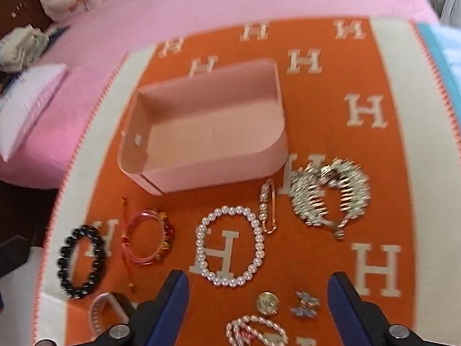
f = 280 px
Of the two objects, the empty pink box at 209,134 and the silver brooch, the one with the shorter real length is the silver brooch.
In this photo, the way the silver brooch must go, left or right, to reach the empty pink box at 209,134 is left.
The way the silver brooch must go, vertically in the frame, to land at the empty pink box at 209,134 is up.
